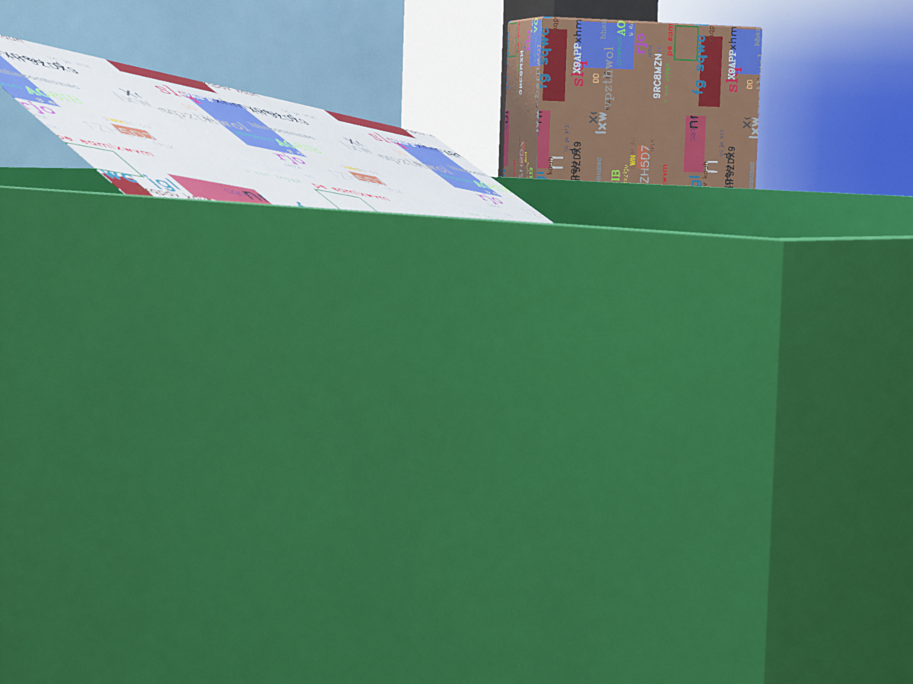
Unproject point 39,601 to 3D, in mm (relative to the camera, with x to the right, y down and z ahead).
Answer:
(-88, 55, 446)

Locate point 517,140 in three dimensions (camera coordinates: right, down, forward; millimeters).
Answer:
(25, -83, 869)

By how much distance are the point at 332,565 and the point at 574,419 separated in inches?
2.60

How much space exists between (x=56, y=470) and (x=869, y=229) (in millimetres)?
298

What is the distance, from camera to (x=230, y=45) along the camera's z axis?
109.0cm

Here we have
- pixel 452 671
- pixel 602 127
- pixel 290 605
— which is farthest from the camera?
pixel 602 127

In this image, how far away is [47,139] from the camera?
3.357 feet

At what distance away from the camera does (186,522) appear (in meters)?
0.408

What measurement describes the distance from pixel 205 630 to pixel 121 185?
139 mm

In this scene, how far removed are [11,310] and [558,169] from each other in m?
0.427

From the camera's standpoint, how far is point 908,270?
1.067ft

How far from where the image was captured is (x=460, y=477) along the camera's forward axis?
0.353 metres

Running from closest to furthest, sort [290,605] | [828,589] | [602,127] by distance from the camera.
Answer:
1. [828,589]
2. [290,605]
3. [602,127]

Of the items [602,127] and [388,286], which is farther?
[602,127]

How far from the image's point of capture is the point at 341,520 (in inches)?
14.76

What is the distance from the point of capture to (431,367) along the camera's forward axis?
35.6 centimetres

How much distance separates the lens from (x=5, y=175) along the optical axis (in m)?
0.666

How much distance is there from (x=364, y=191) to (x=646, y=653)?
11.81 inches

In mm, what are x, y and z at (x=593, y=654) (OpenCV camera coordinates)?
(22, 49, 333)

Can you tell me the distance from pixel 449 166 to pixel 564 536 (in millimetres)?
360

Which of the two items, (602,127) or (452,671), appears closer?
(452,671)

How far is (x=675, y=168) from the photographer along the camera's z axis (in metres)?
0.864

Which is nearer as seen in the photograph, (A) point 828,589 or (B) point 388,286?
(A) point 828,589
